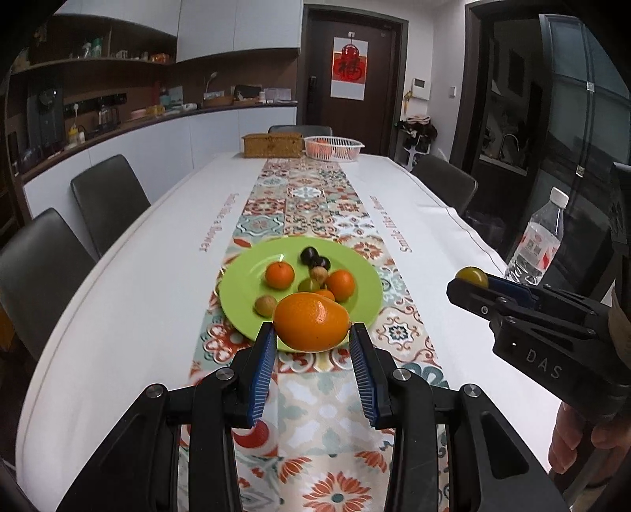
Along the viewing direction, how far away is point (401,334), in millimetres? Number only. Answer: 283
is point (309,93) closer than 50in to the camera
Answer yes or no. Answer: No
